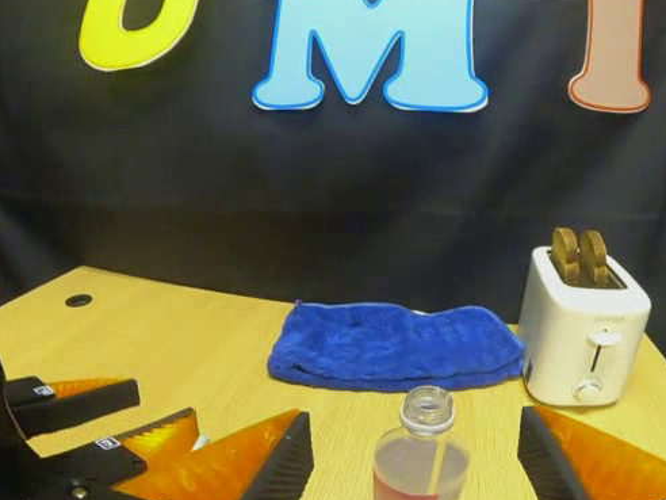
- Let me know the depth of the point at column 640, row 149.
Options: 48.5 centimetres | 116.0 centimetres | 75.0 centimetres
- 48.5 centimetres
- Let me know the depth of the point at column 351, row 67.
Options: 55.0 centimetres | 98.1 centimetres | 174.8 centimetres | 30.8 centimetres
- 55.0 centimetres
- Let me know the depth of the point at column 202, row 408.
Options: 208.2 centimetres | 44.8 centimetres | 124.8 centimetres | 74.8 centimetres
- 44.8 centimetres
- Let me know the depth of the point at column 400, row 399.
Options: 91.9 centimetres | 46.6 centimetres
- 46.6 centimetres
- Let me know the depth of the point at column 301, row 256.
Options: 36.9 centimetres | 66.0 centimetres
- 66.0 centimetres
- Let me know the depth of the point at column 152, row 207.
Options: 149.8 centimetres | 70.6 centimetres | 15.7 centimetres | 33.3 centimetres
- 70.6 centimetres
